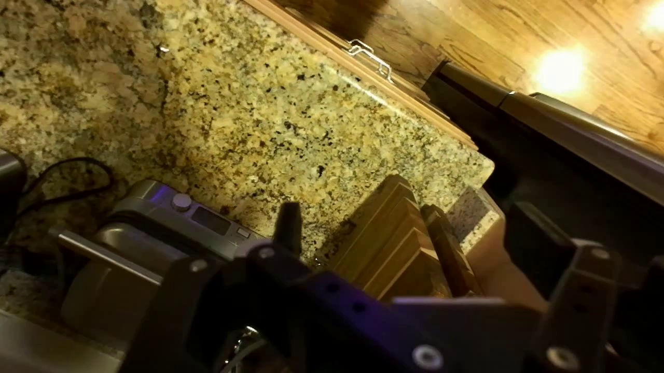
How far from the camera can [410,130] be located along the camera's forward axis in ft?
2.085

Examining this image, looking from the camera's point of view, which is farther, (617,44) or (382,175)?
(617,44)

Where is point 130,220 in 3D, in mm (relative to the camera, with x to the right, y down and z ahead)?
(-324, 53, 607)

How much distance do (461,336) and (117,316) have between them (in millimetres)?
674

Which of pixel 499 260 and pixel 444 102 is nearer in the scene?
pixel 499 260

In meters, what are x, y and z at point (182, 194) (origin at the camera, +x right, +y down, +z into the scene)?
(-0.265, 0.012, 0.665)

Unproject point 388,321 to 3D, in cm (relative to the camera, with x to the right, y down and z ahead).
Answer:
(1.1, 2.8, 7.8)

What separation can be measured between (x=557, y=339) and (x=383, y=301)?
0.376m

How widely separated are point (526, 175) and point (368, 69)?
1.065ft

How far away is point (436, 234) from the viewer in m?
0.584

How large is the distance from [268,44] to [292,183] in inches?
9.20

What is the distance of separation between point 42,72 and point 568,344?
780 mm

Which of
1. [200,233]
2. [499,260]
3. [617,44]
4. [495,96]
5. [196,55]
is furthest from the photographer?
[617,44]

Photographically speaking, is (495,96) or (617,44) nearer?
(495,96)

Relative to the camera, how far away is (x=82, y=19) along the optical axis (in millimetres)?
582

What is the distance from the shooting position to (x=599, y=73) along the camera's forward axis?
1558 mm

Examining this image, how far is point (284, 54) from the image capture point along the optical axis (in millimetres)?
593

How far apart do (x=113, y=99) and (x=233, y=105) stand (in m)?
0.198

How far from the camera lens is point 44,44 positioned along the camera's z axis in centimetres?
59.8

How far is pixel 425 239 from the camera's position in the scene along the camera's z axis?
45.8 centimetres

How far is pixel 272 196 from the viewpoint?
691mm

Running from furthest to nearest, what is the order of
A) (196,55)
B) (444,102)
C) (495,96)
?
(444,102) > (495,96) > (196,55)

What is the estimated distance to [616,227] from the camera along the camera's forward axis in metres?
0.435
